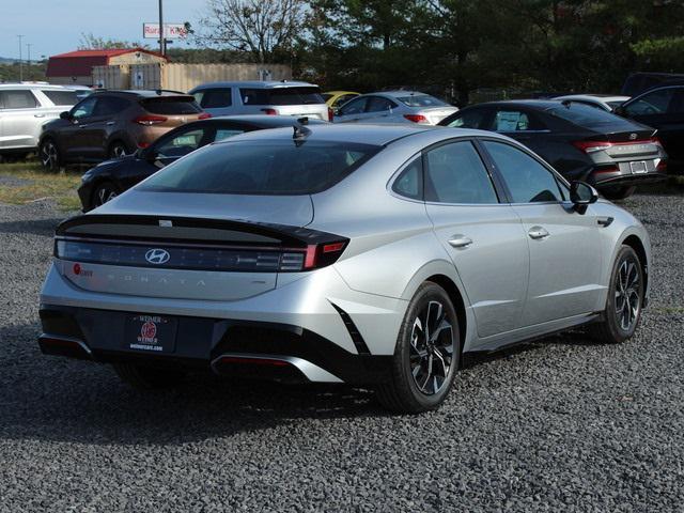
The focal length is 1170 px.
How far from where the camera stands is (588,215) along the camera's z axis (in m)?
7.46

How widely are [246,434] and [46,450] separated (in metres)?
0.93

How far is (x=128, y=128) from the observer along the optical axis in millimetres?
21656

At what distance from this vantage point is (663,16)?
117 ft

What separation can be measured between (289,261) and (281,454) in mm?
865

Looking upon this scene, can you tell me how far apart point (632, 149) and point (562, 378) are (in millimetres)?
9449

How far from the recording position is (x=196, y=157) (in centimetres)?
662

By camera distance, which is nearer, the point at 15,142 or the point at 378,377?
the point at 378,377

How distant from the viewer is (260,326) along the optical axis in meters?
5.23

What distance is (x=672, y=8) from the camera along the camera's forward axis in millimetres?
35656

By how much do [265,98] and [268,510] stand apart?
61.7 feet

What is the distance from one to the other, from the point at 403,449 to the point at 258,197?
1424mm

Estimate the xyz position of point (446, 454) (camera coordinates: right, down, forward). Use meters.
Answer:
(0.46, 0.88, 5.22)

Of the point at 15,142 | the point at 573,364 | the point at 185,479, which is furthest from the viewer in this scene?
the point at 15,142

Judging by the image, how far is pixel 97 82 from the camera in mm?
57250

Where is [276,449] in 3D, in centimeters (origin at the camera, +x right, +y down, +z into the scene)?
(-30, 88, 533)

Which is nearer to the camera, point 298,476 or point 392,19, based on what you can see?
point 298,476

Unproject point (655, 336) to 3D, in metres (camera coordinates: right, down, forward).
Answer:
(2.15, 0.55, 8.06)

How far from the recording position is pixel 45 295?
229 inches

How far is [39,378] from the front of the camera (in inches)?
267

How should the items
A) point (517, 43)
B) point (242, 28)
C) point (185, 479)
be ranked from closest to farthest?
point (185, 479)
point (517, 43)
point (242, 28)

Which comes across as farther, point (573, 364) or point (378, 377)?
point (573, 364)

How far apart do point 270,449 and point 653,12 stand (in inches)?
1313
